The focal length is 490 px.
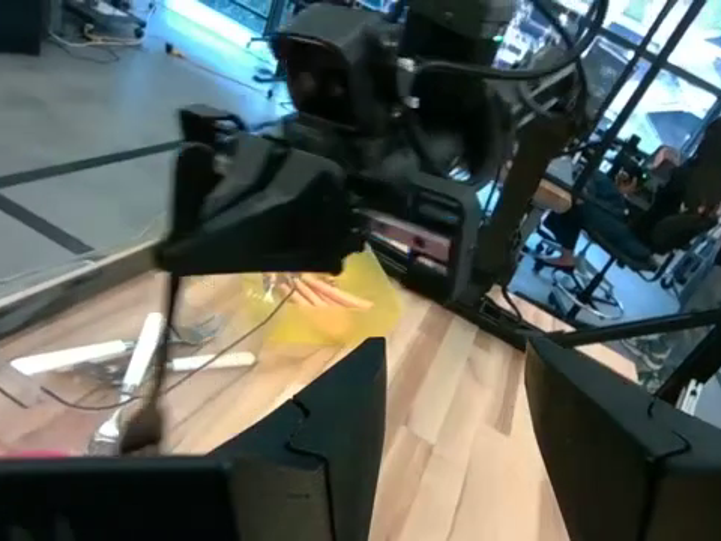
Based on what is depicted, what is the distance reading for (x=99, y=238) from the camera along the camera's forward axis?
78.57 inches

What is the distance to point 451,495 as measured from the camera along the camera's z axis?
50.2 centimetres

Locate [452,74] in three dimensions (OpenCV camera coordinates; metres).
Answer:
(0.050, -0.106, 0.260)

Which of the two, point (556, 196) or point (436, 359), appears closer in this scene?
point (436, 359)

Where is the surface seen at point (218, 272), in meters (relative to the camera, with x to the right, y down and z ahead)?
(-0.059, 0.001, 0.211)

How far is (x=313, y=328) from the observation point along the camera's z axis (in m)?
0.609

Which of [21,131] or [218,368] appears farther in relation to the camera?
[21,131]

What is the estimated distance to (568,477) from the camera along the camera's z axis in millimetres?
79

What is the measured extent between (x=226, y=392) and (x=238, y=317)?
11.9 cm

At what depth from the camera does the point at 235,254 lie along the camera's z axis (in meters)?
0.212

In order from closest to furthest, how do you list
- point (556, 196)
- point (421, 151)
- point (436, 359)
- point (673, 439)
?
point (673, 439), point (421, 151), point (436, 359), point (556, 196)

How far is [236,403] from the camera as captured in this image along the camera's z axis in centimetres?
50.6

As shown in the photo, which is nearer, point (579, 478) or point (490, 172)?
point (579, 478)

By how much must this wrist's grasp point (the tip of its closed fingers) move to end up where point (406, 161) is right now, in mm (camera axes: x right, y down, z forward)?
(4, -79, 155)

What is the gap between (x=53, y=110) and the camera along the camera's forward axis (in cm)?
269.4

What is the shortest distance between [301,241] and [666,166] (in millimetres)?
2419

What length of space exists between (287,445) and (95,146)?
2888 mm

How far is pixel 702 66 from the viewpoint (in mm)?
3860

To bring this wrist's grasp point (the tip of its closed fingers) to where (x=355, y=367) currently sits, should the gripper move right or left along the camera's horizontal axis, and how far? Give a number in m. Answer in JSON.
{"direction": "left", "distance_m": 0.023}

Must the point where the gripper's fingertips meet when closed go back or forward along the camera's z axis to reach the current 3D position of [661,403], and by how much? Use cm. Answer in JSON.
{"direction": "back", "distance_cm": 3.8}

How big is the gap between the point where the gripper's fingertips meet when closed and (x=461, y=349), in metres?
0.648

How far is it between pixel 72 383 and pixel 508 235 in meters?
0.558

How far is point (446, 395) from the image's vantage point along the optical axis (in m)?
0.633

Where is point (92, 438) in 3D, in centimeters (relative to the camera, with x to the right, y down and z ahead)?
(-22.1, 13.9, 42.5)

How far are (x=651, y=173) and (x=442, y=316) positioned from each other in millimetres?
1859

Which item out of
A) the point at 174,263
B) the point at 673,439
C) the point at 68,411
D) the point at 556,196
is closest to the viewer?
the point at 673,439

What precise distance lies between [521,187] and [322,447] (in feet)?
2.059
